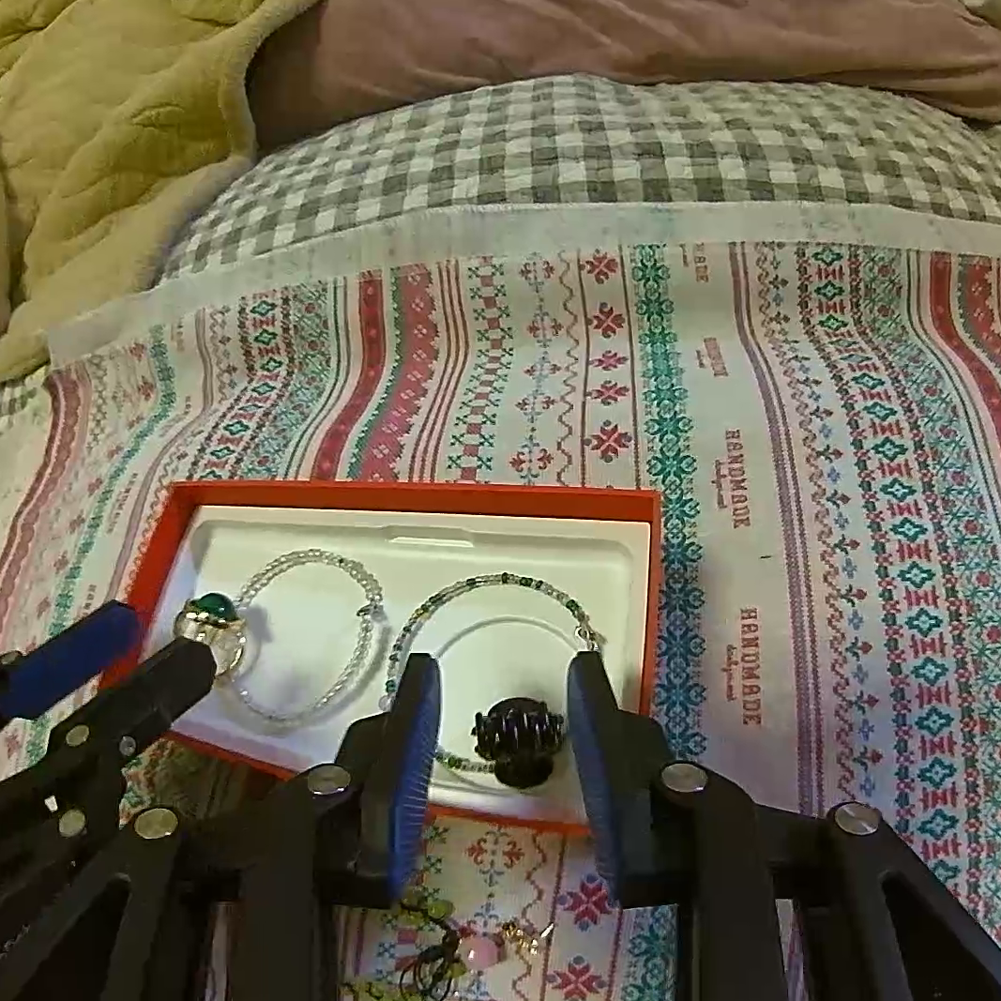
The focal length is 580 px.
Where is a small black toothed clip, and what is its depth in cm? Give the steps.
Position in the image: (521, 737)
Endpoints: (474, 724), (554, 754)
Size in pixels = √((554 − 474)² + (754 − 724)²) = 85 px
Actual size ≈ 2.2 cm
Distance = focal length × actual size ÷ size in pixels = 580 × 2.2 ÷ 85 = 15.0 cm
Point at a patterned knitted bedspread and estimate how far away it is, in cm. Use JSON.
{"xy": [953, 576], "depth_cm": 16.7}
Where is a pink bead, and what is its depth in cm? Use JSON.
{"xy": [479, 953], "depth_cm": 14.7}
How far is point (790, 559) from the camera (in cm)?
18.9
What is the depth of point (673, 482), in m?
0.21
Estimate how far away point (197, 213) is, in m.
0.38
